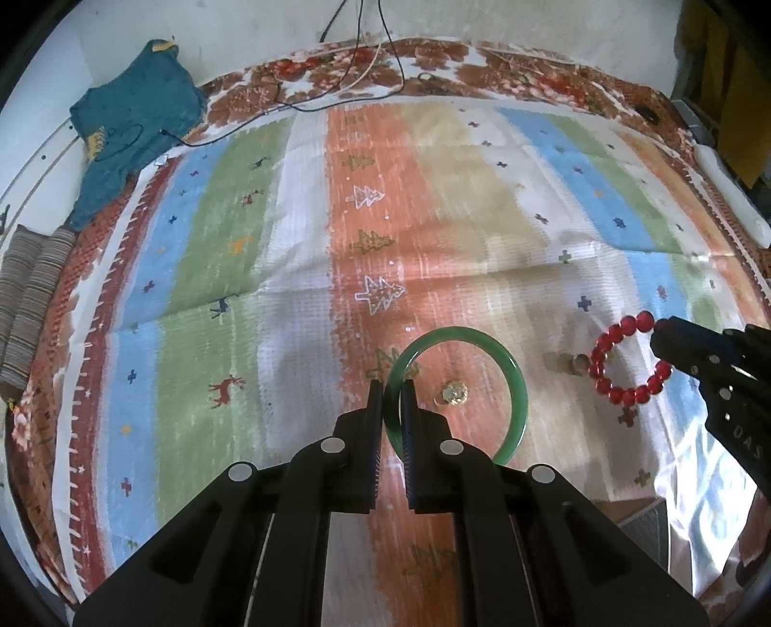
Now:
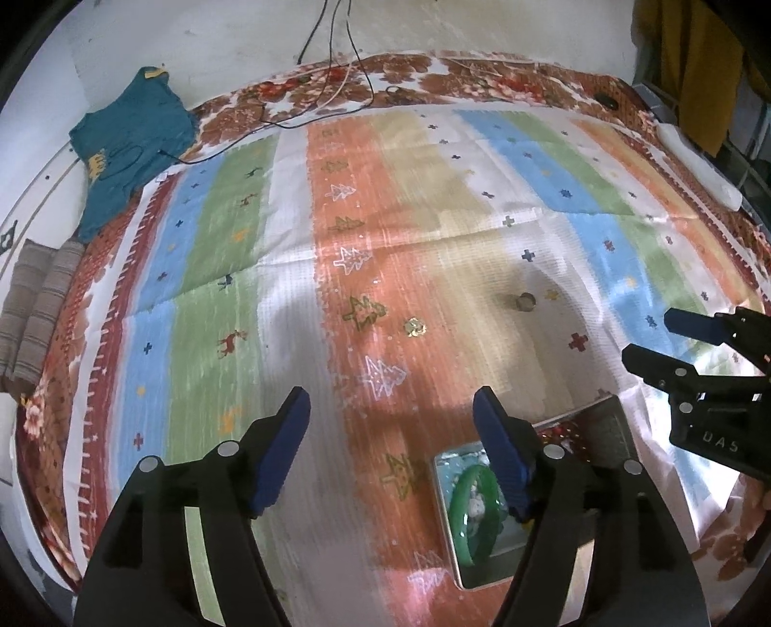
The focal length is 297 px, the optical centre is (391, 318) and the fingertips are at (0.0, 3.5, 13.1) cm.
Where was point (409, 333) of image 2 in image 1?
[447, 401]
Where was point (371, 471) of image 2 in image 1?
[395, 565]
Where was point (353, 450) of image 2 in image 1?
[375, 544]
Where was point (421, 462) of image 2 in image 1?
[449, 550]
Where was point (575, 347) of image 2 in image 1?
[624, 422]
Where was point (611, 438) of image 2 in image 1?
[646, 533]
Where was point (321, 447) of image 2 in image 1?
[338, 545]
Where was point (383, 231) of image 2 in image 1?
[419, 257]
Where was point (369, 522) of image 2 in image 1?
[388, 613]
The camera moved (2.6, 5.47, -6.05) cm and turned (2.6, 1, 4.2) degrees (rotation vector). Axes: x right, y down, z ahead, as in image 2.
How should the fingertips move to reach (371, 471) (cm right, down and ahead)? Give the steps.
Match in image 1: (395, 565)
Lens distortion: too large to triangulate
Estimated depth ≈ 20.0 cm
Right of the camera ≈ -1.4 cm
Down from the camera ≈ 11.4 cm
From the fingertips = (right, down, depth) - fingertips = (-1.4, 11.4, 20.0) - (0.0, 3.5, 13.1) = (-1.4, 7.9, 6.9) cm
Between the fingers? no
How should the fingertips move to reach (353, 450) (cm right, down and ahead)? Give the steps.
Match in image 1: (375, 544)
Lens distortion: too large to triangulate
Estimated depth ≈ 20.8 cm
Right of the camera ≈ -2.9 cm
Down from the camera ≈ 10.0 cm
From the fingertips = (right, down, depth) - fingertips = (-2.9, 10.0, 20.8) - (0.0, 3.5, 13.1) = (-2.9, 6.5, 7.7) cm
Between the fingers? no
